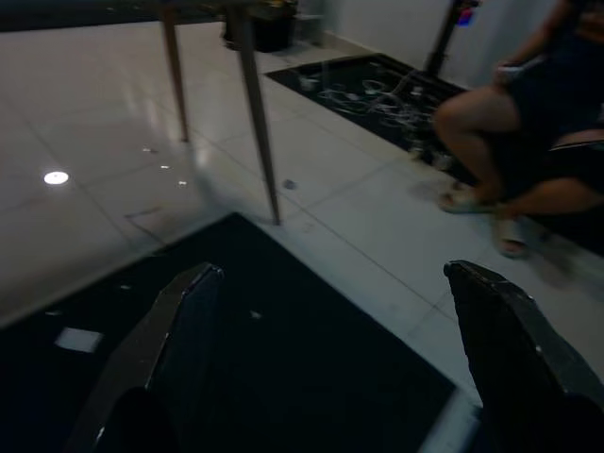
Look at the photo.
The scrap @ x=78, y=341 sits 87.6 cm from the camera.
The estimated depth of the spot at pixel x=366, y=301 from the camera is 108.3 cm.
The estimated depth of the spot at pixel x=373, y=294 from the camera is 110.5 cm.
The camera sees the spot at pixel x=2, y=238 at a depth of 105.3 cm.
